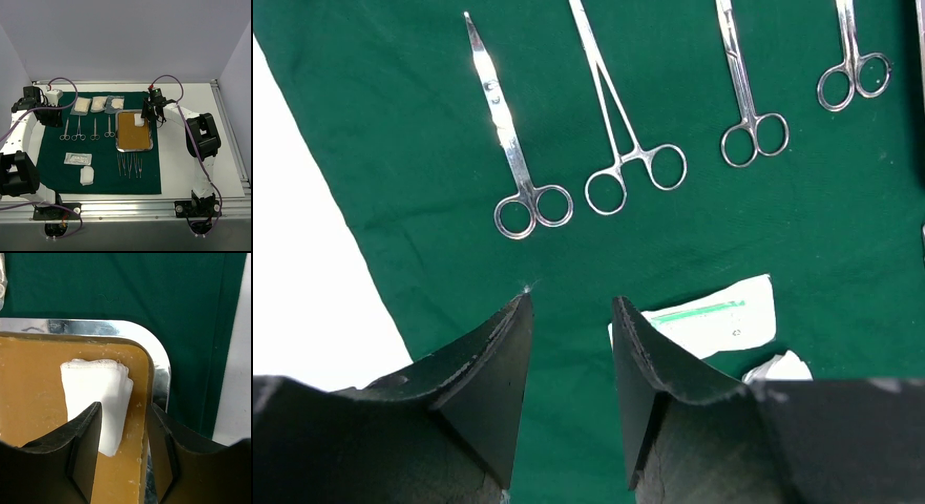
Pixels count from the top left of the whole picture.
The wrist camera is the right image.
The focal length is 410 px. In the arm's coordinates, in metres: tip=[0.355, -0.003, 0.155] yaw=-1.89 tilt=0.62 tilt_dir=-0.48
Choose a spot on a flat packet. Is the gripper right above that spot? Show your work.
Flat packet: pixel (715, 320)
Going straight down, the gripper lands at: (560, 228)
Gap right in the picture ≈ 0.116 m
Gap up in the picture ≈ -0.073 m
Picture right, in the arm's axes = (cos(yaw), sin(yaw)) = (cos(-1.89), sin(-1.89)) = (-0.314, -0.949)
Picture up, in the arm's axes = (-sin(yaw), cos(yaw)) = (0.949, -0.314)
Move = gap right × picture right + gap up × picture up = 0.116 × (-0.314, -0.949) + (-0.073) × (0.949, -0.314) = (-0.106, -0.087) m
Goal = tip + move = (0.355, -0.003) + (-0.106, -0.087) = (0.249, -0.090) m
Length of the move = √((-0.106)² + (-0.087)²) = 0.137 m
Lined up (within 0.02 m)? 0.137 ≥ 0.02, so no
